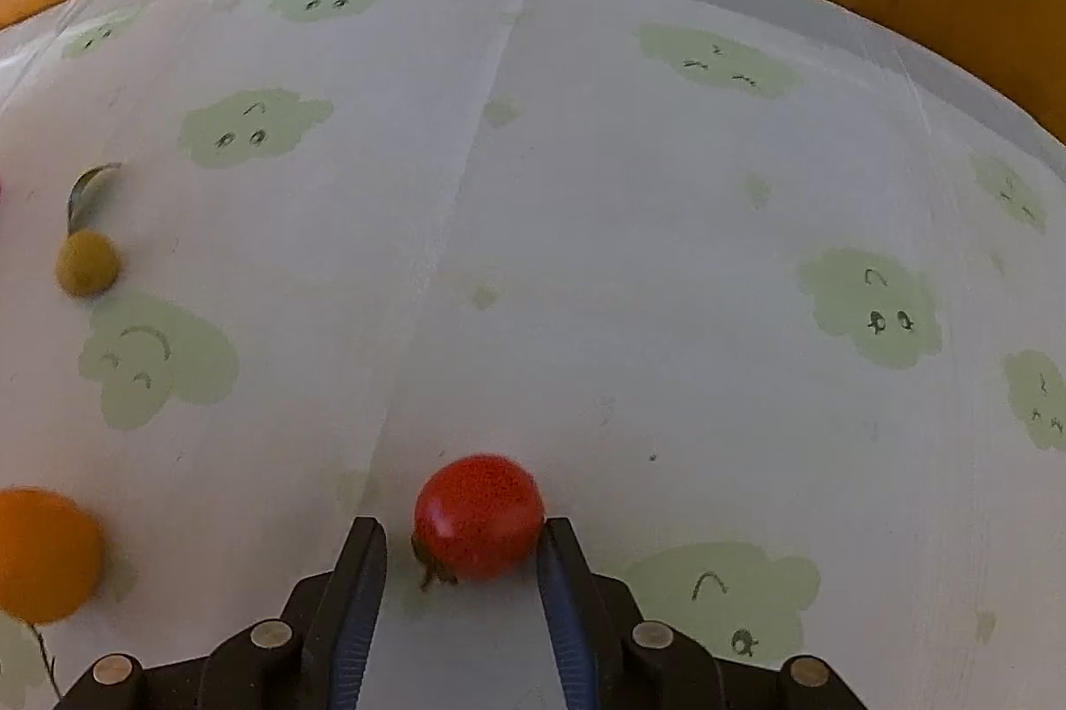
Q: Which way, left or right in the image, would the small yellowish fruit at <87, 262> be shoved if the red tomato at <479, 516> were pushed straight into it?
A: left
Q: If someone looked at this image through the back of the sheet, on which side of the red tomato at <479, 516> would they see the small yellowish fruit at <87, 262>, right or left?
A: right
